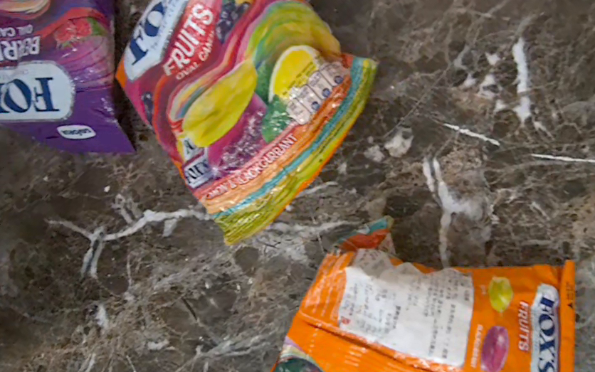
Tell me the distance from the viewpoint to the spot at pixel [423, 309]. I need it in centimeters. 19.5 cm
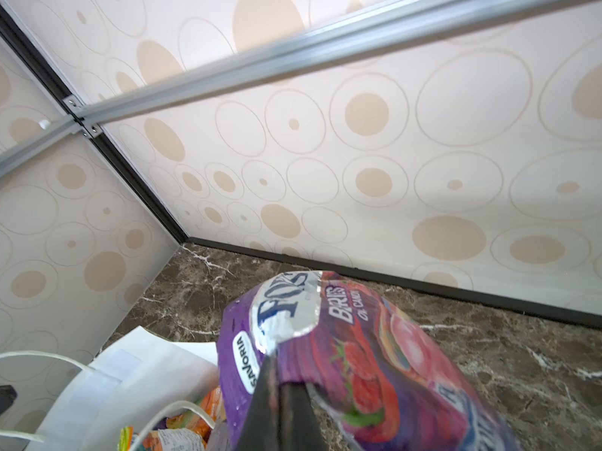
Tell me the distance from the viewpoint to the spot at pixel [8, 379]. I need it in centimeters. 50.7 cm
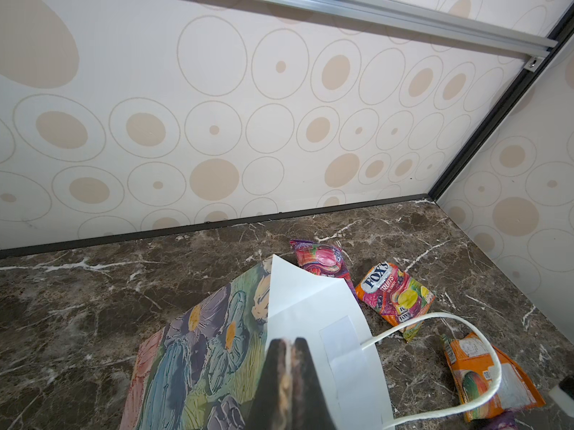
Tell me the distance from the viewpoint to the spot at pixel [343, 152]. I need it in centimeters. 60.8 cm
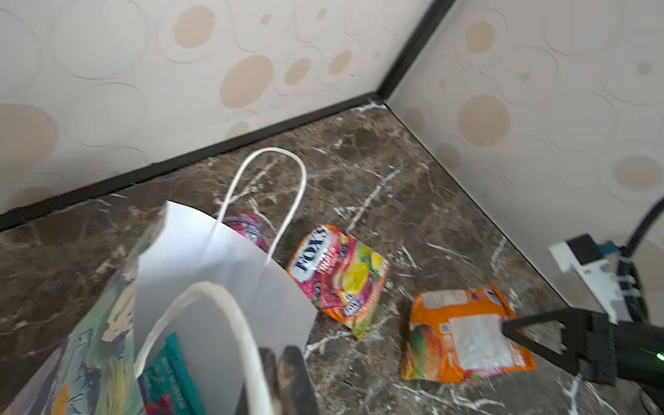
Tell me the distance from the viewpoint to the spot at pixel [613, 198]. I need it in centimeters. 70.6 cm
